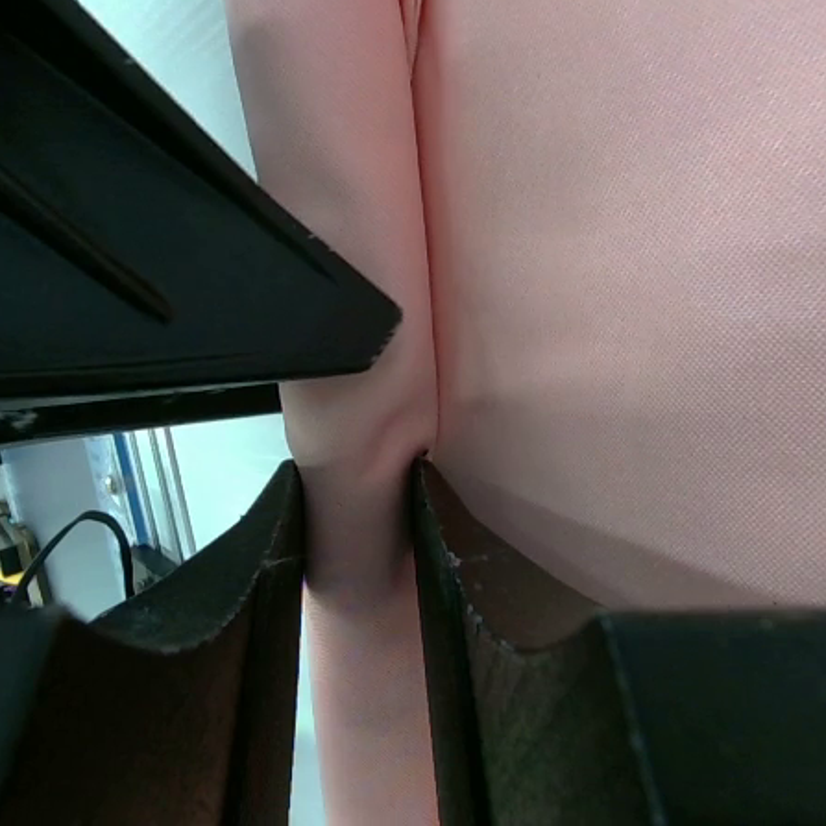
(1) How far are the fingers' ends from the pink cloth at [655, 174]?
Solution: 83 mm from the fingertips.
